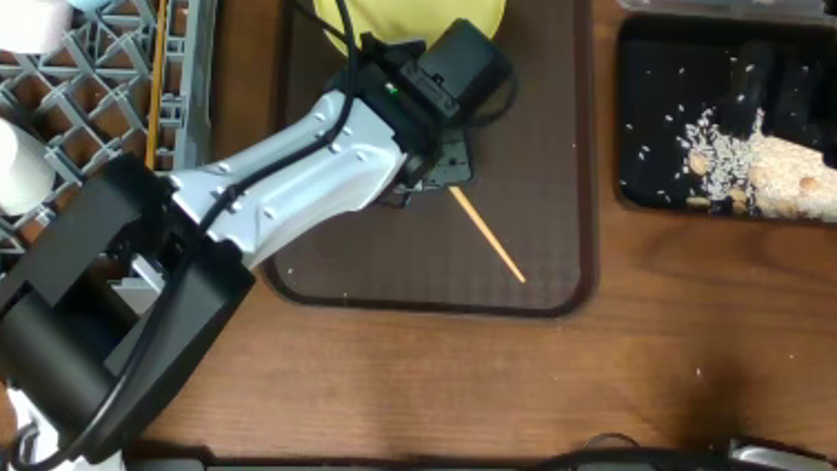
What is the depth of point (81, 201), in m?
0.473
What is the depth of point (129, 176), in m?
0.478
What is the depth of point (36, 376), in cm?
47.5
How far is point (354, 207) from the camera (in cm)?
61.8
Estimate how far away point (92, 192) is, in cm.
47.2
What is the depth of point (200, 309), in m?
0.453
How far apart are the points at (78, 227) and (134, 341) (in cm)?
5.8
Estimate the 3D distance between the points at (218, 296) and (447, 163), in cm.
38.7
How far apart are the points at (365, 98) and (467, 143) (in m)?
0.205
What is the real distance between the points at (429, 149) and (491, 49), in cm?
8.7
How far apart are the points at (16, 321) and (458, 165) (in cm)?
41.7
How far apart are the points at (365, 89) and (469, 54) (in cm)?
9.7
